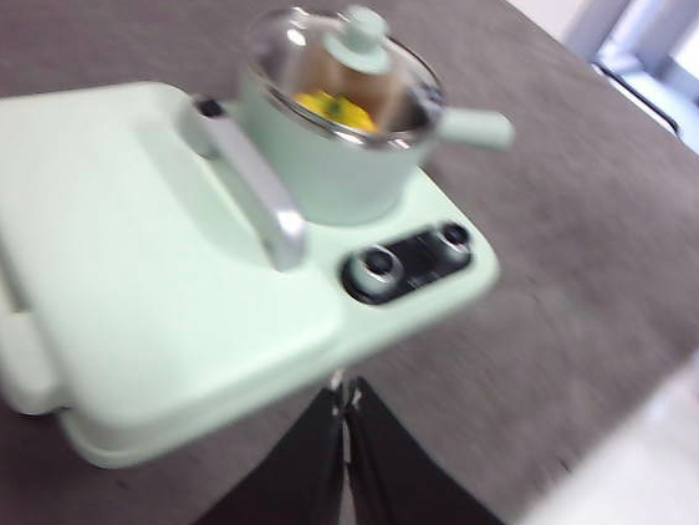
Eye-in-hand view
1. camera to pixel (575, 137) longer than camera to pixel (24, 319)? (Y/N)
Y
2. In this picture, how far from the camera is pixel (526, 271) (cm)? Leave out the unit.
57.5
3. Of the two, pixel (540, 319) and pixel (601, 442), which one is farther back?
pixel (540, 319)
